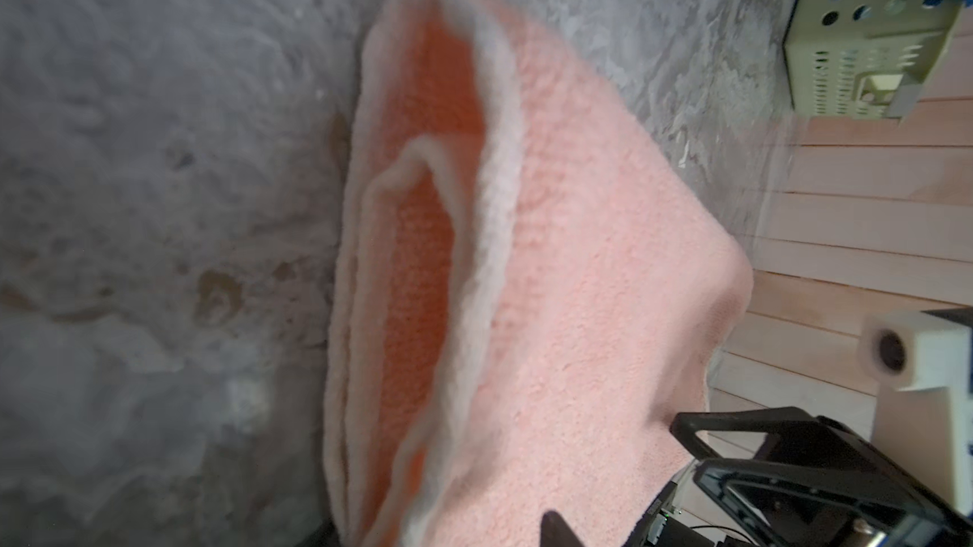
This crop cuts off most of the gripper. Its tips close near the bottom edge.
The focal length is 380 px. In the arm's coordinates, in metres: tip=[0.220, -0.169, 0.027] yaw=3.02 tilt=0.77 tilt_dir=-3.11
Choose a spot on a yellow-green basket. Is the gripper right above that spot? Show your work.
Yellow-green basket: at (875, 18)
Spot straight below the gripper: (436, 532)
Gap right in the picture ≈ 0.370 m
Gap up in the picture ≈ 0.167 m
Picture right, in the arm's axes = (cos(yaw), sin(yaw)) = (cos(3.02), sin(3.02)) = (-0.993, 0.121)
Picture up, in the arm's axes = (-sin(yaw), cos(yaw)) = (-0.121, -0.993)
Move = gap right × picture right + gap up × picture up = 0.370 × (-0.993, 0.121) + 0.167 × (-0.121, -0.993) = (-0.388, -0.121) m
New position = tip + move = (0.220, -0.169) + (-0.388, -0.121) = (-0.168, -0.290) m
Length of the move = √((-0.388)² + (-0.121)²) = 0.406 m
Lined up (within 0.02 m)? 0.406 ≥ 0.02, so no
